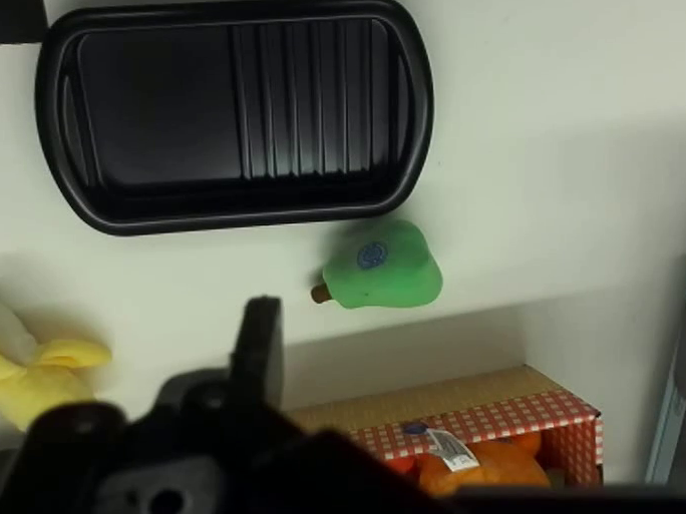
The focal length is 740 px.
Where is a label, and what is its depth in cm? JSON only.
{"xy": [449, 450], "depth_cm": 50.8}
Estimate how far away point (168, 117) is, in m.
0.50
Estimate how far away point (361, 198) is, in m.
0.53
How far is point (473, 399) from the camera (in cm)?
58.0
